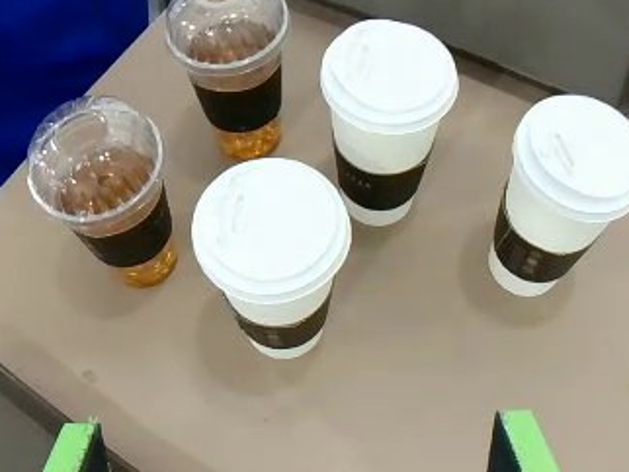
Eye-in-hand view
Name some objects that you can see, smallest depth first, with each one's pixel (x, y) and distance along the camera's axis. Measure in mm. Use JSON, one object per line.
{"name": "white paper coffee cup", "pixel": [272, 235], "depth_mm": 391}
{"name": "white paper coffee cup", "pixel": [387, 86], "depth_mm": 436}
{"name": "clear plastic cup", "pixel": [94, 164], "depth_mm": 452}

